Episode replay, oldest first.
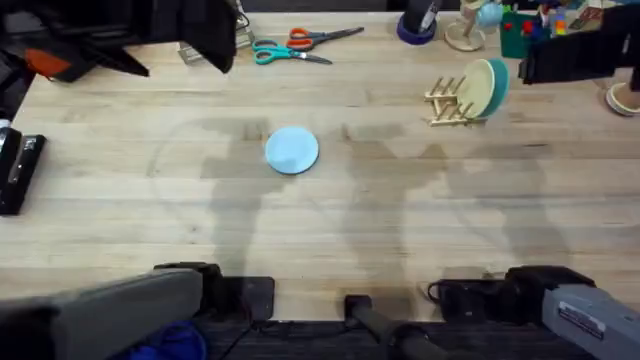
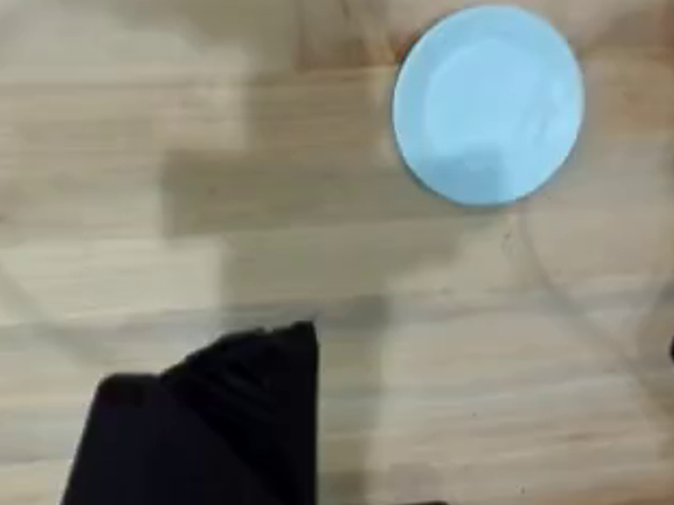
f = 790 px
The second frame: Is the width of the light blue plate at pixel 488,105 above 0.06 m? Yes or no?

Yes

